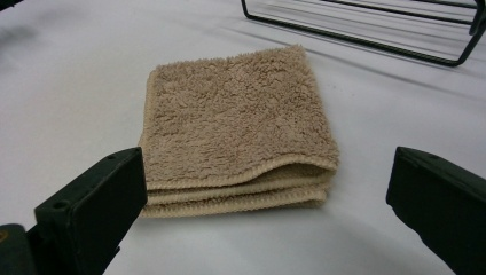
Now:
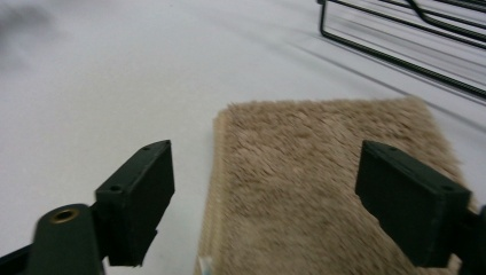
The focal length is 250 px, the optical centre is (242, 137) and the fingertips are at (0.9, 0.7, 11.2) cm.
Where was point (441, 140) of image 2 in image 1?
[304, 66]
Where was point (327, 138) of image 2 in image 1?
[228, 79]
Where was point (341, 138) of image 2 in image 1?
[239, 78]
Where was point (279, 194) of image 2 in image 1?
[186, 117]
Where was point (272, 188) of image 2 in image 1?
[182, 114]
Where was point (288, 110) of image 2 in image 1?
[201, 64]
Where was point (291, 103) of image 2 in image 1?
[205, 60]
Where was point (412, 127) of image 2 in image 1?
[286, 62]
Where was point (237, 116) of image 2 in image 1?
[163, 72]
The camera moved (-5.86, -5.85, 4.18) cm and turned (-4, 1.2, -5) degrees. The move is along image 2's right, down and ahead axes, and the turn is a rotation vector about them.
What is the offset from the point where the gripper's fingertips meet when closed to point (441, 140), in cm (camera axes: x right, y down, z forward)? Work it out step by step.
In image 1: (304, 66)
Lens distortion: small
Corrected for the turn = (304, 66) rotated by (4, -1.2, 5) degrees = (307, 53)
Shift in x = 307 - 441 = -134 px
Pixels from centre = 307 - 242 = 65 px
Depth = (focal length × move right - pixels from centre × move ahead) / shift = (250 × (-5.86) - 65 × 4.18) / (-134) = (-1465 - 271.7) / (-134) = -1736.7 / (-134) = 13.0 cm
Right of the camera = (x - centre x) × depth / focal length = (441 - 242) × 13.0 / 250 = 10.3 cm
Down from the camera = (y - centre y) × depth / focal length = (140 - 137) × 13.0 / 250 = 0.2 cm
From the fingertips = (right, down, depth) - fingertips = (10.3, 0.2, 13.0) - (0.9, 0.7, 11.2) = (9.4, -0.5, 1.8) cm
If I closed now, would that point be between the fingertips? no
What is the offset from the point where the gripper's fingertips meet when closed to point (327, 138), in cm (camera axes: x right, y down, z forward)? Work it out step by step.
In image 1: (228, 79)
Lens distortion: small
Corrected for the turn = (228, 79) rotated by (4, -1.2, 5) degrees = (228, 59)
Shift in x = 228 - 327 = -99 px
Pixels from centre = 228 - 242 = -14 px
Depth = (focal length × move right - pixels from centre × move ahead) / shift = (250 × (-5.86) - (-14) × 4.18) / (-99) = (-1465 - (-58.52)) / (-99) = -1406.48 / (-99) = 14.2 cm
Right of the camera = (x - centre x) × depth / focal length = (327 - 242) × 14.2 / 250 = 4.8 cm
Down from the camera = (y - centre y) × depth / focal length = (138 - 137) × 14.2 / 250 = 0.1 cm
From the fingertips = (right, down, depth) - fingertips = (4.8, 0.1, 14.2) - (0.9, 0.7, 11.2) = (3.9, -0.6, 3.0) cm
If I closed now, would that point be between the fingertips? no
